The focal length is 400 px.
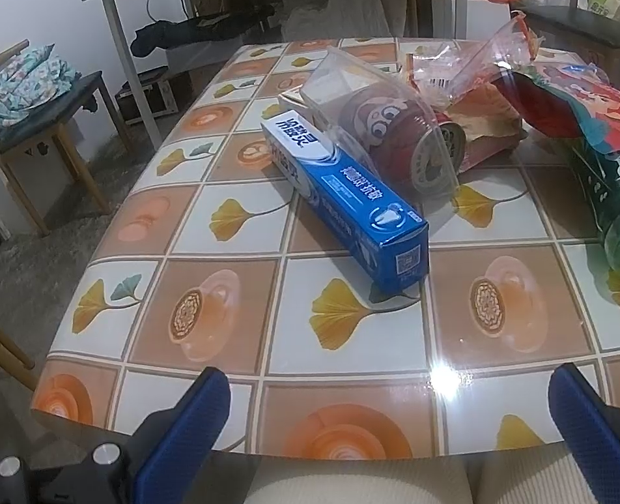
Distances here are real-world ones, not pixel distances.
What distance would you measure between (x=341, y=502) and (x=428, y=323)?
0.115 m

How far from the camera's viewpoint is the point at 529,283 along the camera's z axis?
0.743ft

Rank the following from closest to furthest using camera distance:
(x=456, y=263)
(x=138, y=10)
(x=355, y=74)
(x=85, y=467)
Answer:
1. (x=85, y=467)
2. (x=456, y=263)
3. (x=355, y=74)
4. (x=138, y=10)

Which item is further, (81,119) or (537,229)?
(81,119)

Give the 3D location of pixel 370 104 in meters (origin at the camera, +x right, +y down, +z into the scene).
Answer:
(0.043, -0.111, 0.284)

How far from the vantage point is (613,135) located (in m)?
0.208

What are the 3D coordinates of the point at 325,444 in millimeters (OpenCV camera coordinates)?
(5, 99, 189)

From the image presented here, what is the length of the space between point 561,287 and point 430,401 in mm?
116

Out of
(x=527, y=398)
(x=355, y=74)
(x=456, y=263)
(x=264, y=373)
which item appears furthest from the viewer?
(x=355, y=74)

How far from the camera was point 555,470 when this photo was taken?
0.170 m

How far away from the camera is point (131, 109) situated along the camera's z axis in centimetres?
174.7

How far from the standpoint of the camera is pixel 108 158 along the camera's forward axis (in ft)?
5.316

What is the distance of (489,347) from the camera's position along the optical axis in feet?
0.669

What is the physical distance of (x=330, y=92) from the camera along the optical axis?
29.9 centimetres

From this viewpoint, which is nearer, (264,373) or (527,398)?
(527,398)

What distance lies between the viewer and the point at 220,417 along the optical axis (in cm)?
10.6

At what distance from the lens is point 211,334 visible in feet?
0.819

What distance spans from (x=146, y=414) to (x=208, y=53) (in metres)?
1.288

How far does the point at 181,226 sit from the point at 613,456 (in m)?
0.332

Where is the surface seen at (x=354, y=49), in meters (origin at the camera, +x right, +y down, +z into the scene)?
(0.061, -0.337, 0.602)

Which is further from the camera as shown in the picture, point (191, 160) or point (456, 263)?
point (191, 160)

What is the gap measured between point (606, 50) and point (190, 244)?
1.133 meters

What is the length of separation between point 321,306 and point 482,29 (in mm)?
1828
